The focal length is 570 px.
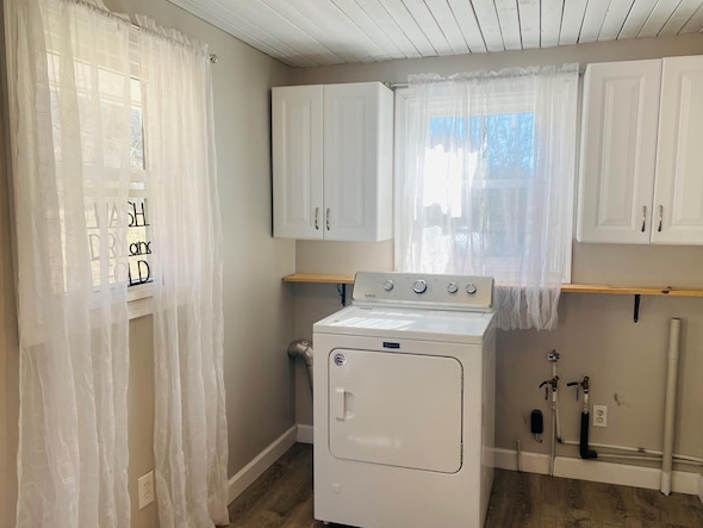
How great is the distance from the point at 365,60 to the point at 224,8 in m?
0.99

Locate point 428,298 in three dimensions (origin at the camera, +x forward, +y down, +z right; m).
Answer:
(2.84, 0.17, 0.38)

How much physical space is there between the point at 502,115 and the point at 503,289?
88 cm

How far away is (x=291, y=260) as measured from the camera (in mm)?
3395

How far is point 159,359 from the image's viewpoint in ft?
7.16

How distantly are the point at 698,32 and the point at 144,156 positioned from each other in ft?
8.25

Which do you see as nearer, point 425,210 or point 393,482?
point 393,482

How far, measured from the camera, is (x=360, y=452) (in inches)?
97.0

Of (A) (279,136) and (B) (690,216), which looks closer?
(B) (690,216)

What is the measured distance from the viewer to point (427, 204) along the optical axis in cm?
301

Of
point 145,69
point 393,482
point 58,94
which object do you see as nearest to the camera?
point 58,94

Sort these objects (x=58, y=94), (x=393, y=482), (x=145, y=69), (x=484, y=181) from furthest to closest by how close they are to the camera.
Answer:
1. (x=484, y=181)
2. (x=393, y=482)
3. (x=145, y=69)
4. (x=58, y=94)

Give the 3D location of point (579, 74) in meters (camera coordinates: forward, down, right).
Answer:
(2.80, -0.94, 1.13)

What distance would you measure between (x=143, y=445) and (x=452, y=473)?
1.24 m

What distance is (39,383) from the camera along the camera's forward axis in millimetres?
1682

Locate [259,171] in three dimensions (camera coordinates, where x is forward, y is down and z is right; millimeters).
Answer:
(2989, -487, -483)

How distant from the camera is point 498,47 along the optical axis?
112 inches

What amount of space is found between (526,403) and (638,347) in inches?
25.4

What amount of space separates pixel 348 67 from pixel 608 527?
8.75 ft

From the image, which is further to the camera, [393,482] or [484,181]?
[484,181]

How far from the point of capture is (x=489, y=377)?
256 centimetres

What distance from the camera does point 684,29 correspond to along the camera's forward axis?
101 inches

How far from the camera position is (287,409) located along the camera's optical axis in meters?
3.43
